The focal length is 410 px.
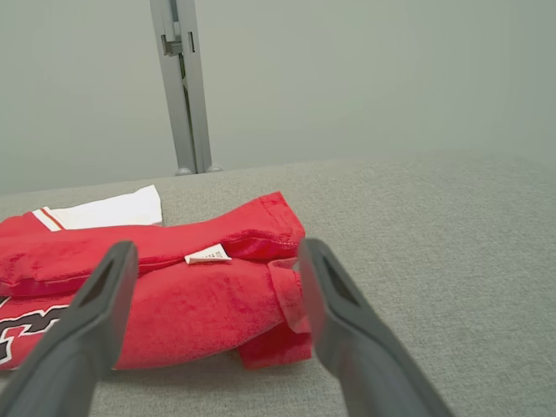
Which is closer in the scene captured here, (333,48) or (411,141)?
(333,48)

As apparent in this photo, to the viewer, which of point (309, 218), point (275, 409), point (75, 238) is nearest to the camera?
point (275, 409)

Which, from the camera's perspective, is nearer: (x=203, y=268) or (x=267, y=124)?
(x=203, y=268)

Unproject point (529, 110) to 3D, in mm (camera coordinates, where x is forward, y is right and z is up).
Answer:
(885, 480, 188)

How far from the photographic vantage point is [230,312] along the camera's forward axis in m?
0.216

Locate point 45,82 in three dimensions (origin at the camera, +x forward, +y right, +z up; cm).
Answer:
(73.6, -44.7, 24.7)

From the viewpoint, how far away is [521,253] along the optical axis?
0.350m

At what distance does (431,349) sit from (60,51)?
2.530ft

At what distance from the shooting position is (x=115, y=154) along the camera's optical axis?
825 mm

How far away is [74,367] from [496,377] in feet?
0.815

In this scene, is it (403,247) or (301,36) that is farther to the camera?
(301,36)

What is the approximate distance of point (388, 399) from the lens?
0.069 m

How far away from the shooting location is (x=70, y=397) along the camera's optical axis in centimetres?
6.4

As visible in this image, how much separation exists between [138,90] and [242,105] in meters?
0.204

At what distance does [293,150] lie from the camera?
0.871 metres

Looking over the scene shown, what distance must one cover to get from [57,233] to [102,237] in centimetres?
3.9

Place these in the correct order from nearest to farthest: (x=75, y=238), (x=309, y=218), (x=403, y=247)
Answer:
1. (x=75, y=238)
2. (x=403, y=247)
3. (x=309, y=218)

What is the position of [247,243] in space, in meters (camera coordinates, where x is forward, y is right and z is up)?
(0.281, -0.021, -0.024)

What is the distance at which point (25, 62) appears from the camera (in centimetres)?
71.4

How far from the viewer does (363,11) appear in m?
0.761

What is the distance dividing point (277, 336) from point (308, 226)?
162mm

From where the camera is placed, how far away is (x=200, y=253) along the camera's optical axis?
27.2 cm

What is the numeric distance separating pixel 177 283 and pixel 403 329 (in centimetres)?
14.7
